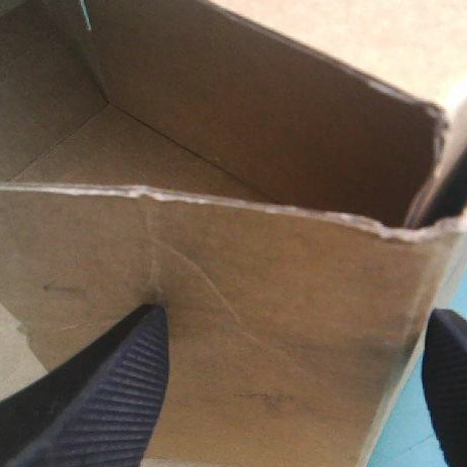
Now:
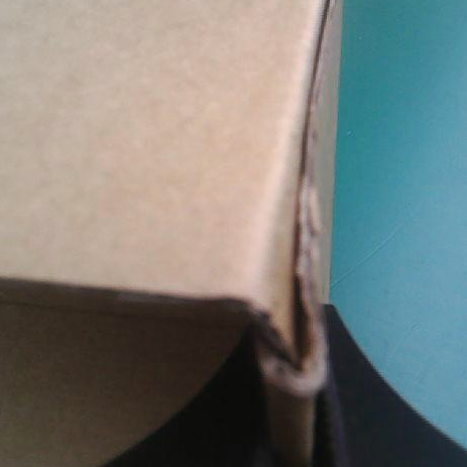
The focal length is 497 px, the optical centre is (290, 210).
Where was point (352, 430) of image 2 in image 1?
on the gripper
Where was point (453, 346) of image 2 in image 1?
out of view
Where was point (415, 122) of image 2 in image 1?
out of view
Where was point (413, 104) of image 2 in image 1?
out of view
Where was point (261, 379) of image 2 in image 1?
on the gripper
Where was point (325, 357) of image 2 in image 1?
on the gripper
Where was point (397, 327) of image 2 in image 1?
out of view
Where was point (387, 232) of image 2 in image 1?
out of view
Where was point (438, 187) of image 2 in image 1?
out of view
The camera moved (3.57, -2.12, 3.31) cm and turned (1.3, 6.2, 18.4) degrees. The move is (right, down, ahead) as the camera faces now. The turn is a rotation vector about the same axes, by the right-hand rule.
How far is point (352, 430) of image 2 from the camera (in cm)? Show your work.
Same point in image 1: it moves with the camera, so can't triangulate
Depth by eye ≈ 7.0 cm
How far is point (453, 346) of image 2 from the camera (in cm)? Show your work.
Same point in image 1: out of view, so can't triangulate
Depth by eye ≈ 23.4 cm
